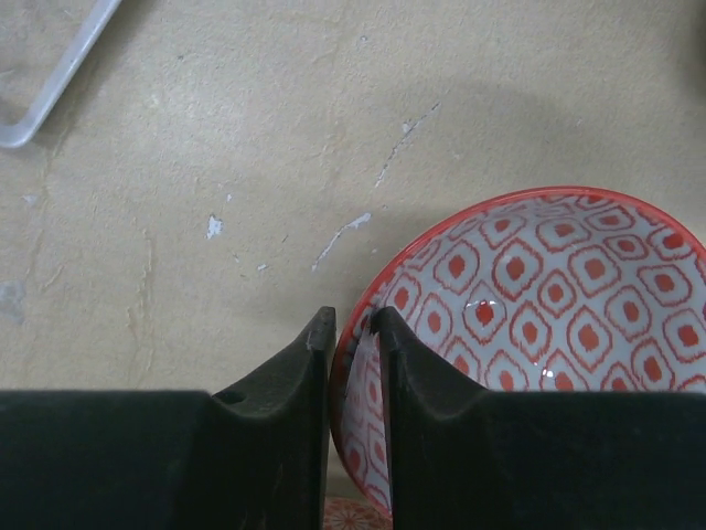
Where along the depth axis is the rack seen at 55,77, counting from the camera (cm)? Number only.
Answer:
13.9
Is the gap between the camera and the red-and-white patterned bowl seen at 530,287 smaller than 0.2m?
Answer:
yes
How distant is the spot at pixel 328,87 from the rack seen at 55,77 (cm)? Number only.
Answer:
8.8
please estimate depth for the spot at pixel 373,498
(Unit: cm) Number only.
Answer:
12.9
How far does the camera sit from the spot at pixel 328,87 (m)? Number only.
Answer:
0.148
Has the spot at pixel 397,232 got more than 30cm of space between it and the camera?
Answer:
no
